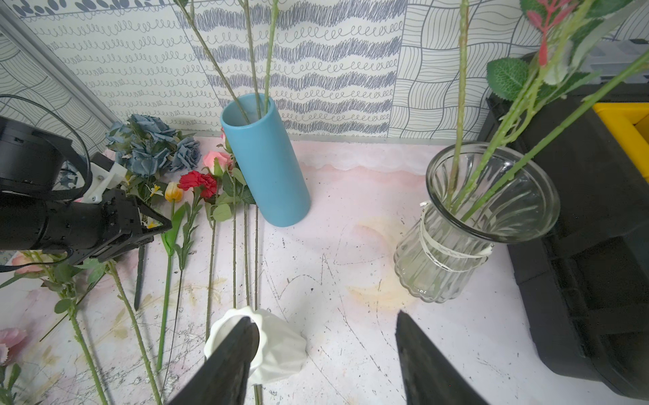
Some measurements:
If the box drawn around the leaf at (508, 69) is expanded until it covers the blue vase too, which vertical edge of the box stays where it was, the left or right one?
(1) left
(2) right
(2) right
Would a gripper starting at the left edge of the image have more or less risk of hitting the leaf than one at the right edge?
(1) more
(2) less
(2) less
